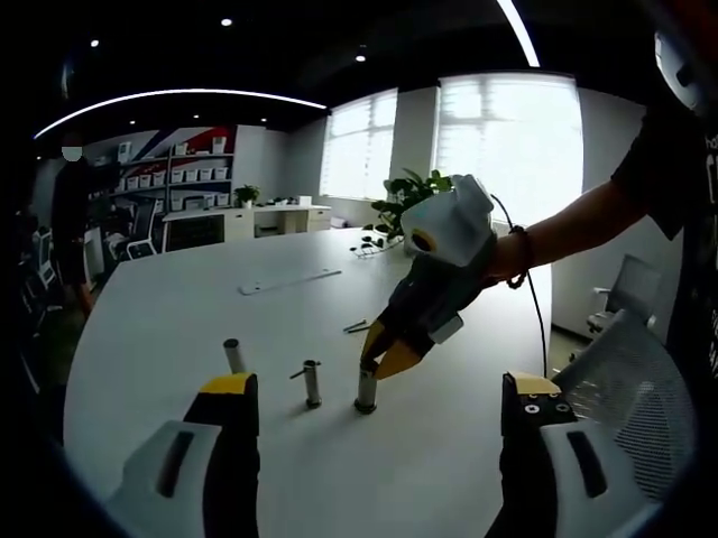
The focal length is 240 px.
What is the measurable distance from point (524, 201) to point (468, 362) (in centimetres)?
235.7

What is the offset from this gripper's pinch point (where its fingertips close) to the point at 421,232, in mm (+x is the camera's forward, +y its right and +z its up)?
(77, 35, 92)

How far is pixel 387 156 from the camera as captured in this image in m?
3.25

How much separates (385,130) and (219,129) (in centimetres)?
391.5

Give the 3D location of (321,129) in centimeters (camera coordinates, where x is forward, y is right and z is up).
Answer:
(419.8, -111.6, 299.7)

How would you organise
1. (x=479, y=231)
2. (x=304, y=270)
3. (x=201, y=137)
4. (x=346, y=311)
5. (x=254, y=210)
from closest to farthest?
(x=479, y=231) < (x=346, y=311) < (x=304, y=270) < (x=254, y=210) < (x=201, y=137)

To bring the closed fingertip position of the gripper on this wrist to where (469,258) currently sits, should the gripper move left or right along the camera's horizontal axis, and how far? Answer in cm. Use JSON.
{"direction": "right", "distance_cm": 7.5}

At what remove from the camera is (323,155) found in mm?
4230

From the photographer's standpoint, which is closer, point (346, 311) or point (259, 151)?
point (346, 311)

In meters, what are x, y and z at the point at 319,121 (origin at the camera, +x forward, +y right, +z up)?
(4.219, -1.193, 3.242)

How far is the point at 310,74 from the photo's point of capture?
289.8 cm

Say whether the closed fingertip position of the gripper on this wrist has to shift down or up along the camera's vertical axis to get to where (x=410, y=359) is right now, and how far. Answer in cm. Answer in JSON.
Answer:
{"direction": "down", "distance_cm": 2.3}

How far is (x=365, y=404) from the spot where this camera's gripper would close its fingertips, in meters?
0.15

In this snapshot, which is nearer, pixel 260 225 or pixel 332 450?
pixel 332 450

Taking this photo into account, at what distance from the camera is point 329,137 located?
4.15m

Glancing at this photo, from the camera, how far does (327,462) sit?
0.17 meters

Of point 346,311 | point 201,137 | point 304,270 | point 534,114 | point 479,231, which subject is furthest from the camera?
point 201,137

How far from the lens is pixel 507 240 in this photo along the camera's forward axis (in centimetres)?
21.4

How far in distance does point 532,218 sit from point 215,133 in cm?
610.1

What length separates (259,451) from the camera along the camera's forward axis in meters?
0.16

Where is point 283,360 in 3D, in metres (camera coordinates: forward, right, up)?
(0.304, -0.130, -0.124)

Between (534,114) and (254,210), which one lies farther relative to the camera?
(254,210)

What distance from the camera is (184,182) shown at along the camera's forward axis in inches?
135.93

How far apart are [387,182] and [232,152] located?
5.08 m

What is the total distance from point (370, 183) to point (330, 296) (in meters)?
3.38

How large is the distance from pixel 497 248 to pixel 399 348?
0.14 m

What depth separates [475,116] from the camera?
84.94 inches
